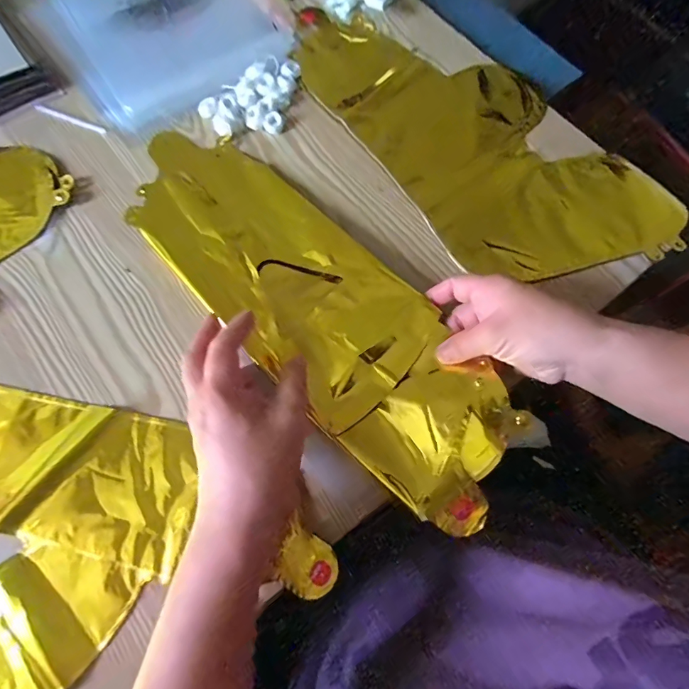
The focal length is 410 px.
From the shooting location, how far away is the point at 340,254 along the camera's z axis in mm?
366

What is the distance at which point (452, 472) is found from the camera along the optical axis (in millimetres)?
304

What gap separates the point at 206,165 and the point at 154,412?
241 millimetres

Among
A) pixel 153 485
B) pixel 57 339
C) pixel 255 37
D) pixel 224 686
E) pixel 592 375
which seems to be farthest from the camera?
pixel 255 37

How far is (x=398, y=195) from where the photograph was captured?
15.80 inches

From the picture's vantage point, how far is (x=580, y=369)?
278mm

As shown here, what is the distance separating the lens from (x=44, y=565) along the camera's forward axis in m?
0.290

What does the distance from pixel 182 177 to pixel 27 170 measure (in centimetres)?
15.2

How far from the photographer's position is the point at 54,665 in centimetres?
27.2

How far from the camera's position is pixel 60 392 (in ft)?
1.105

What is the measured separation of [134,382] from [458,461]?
265 millimetres

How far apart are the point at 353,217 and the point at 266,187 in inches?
3.45

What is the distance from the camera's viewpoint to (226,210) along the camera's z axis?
38.8cm

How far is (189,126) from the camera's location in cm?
42.9

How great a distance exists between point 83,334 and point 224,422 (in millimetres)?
196

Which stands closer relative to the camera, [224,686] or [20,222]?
[224,686]

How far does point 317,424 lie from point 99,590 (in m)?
0.188

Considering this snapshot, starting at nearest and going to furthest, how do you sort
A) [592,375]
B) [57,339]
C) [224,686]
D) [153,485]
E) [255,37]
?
[224,686], [592,375], [153,485], [57,339], [255,37]

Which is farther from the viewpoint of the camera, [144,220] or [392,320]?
[144,220]

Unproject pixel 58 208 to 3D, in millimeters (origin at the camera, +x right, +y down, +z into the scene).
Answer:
(-266, -127, 385)

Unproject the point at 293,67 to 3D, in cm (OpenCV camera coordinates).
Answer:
(-5.4, -29.7, 44.4)

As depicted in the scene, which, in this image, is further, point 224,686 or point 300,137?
point 300,137

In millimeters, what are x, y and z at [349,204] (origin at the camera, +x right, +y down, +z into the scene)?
(4, -135, 401)
